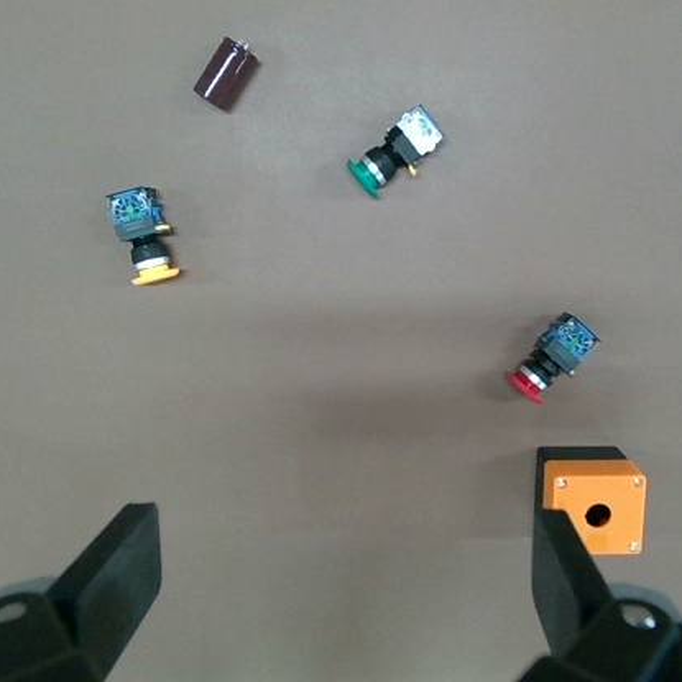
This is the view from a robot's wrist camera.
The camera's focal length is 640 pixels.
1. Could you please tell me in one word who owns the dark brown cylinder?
Unknown
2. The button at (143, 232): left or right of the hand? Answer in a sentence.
Measured against the claw, the button at (143, 232) lies left.
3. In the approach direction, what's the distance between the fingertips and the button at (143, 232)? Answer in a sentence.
The forward offset of the button at (143, 232) from the gripper's fingertips along the gripper's axis is 37.0 centimetres.
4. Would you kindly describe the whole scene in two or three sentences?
Several small objects are spread out on a plain greyish-brown surface, seen from above. There are three push-button parts with green, yellow and red heads, a dark brown cylinder, and an orange and black box with a hole in its face. Two black gripper fingers reach in from the bottom corners.
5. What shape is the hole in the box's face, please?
Round
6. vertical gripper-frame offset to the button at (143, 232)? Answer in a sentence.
The TCP, moving up or down in the tool frame to center on the button at (143, 232), needs to go 6.5 centimetres up.
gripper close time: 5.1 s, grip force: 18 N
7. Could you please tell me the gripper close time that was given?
5.1 s
